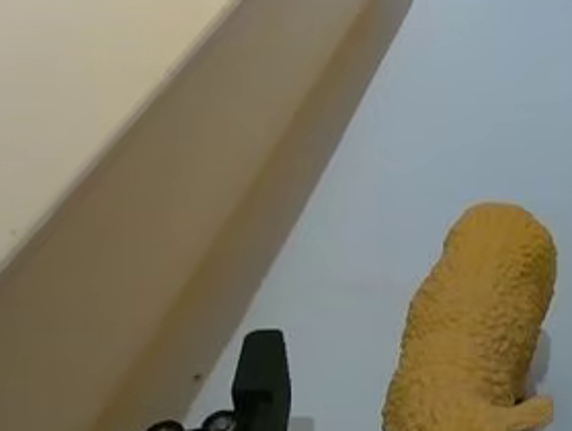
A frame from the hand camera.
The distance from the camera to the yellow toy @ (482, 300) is seventeen centimetres.
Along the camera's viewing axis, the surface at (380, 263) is twenty-four centimetres out.
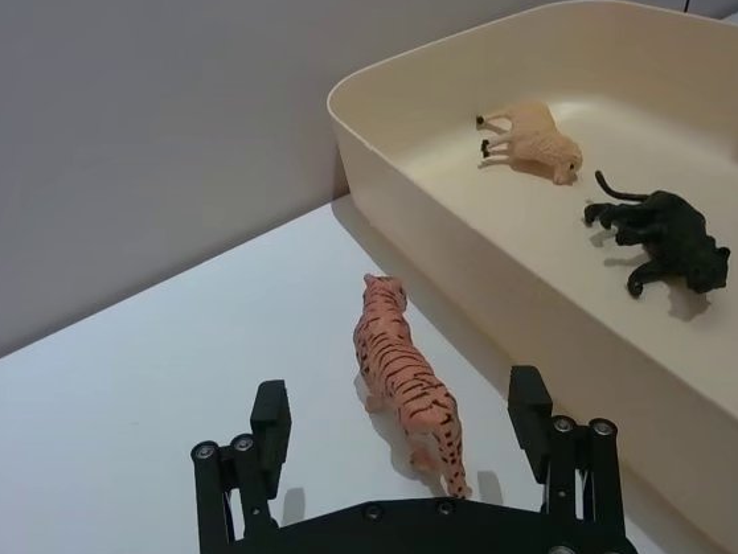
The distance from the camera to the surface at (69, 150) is twenty-six centimetres.
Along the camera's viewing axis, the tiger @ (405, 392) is twenty-one centimetres out.
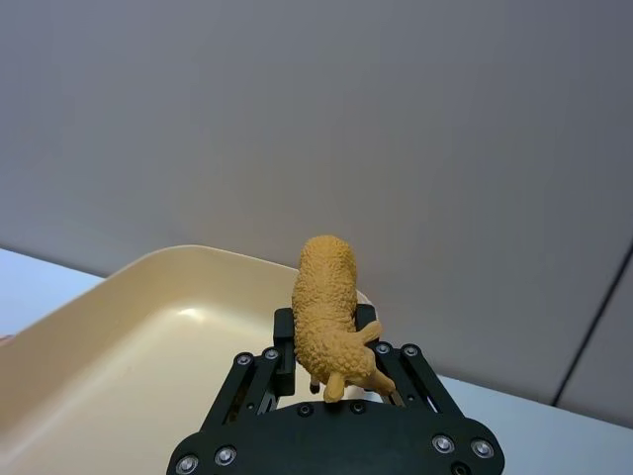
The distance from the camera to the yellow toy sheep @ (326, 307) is sixteen centimetres.
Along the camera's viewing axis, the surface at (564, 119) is twenty-six centimetres out.
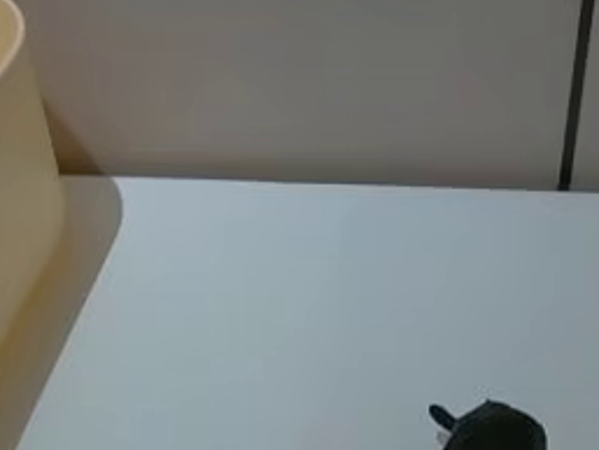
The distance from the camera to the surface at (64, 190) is thirty-six centimetres.
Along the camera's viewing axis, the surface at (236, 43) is thirty-four centimetres out.
